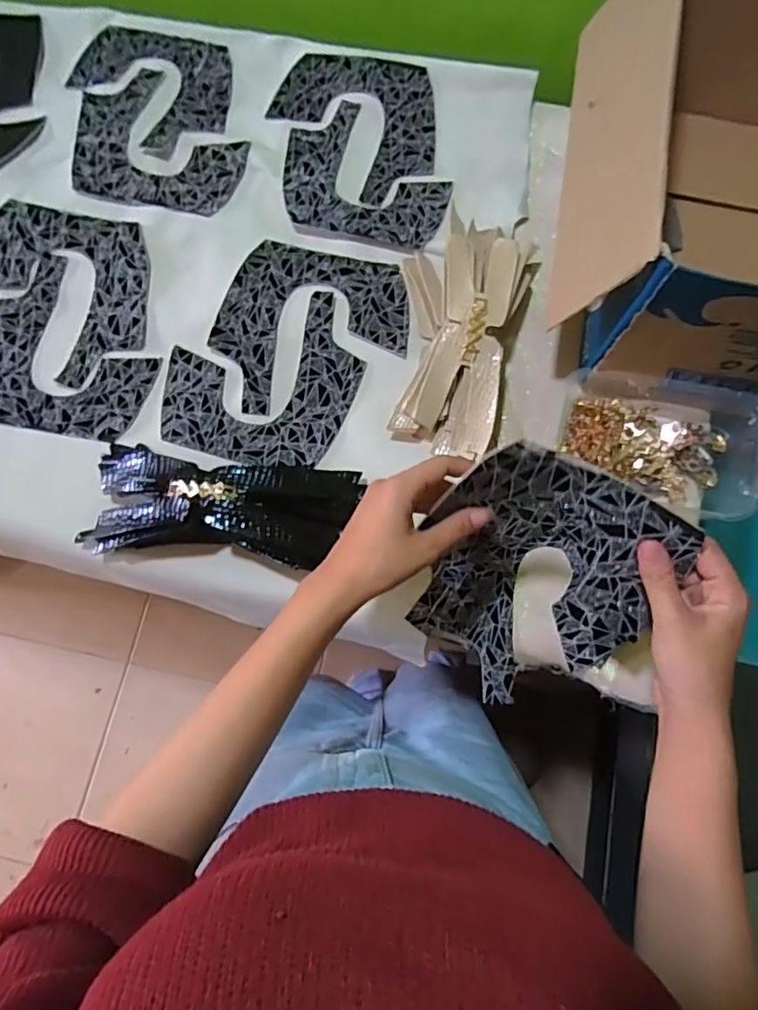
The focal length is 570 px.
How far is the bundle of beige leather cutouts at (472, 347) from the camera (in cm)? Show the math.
Opposite edges: (492, 229), (433, 454)
Real size ≈ 22.3 cm
Size in pixels = √((492 - 433)² + (454 - 229)²) = 233 px
Distance from the camera = focal length × real size / size in pixels = 570 × 22.3 / 233 = 54.6 cm
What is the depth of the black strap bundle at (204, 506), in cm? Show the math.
Opposite edges: (99, 479), (361, 499)
Real size ≈ 23.5 cm
Size in pixels = √((361 - 99)² + (499 - 479)²) = 263 px
Distance from the camera = focal length × real size / size in pixels = 570 × 23.5 / 263 = 50.9 cm
